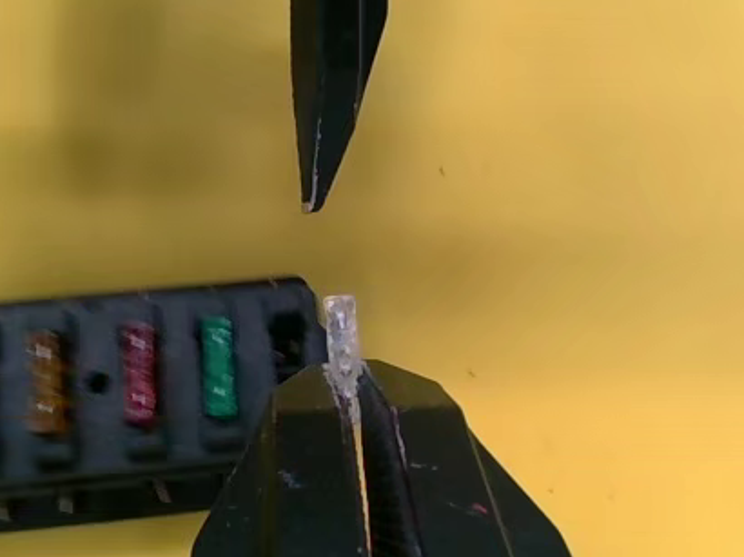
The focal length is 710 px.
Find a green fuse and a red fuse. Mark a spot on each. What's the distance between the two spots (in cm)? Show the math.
Green fuse: at (220, 400), depth ≈ 13.9 cm
Red fuse: at (140, 360), depth ≈ 14.0 cm
Offset across the image ≈ 1.8 cm
Depth offset = 14.0 − 13.9 = 0.1 cm
Straight-line distance = √(offset across the image² + depth offset²) = √(1.8² + 0.1²) = 1.8 cm
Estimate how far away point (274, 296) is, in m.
0.148
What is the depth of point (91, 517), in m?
0.144
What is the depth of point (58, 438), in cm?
13.6
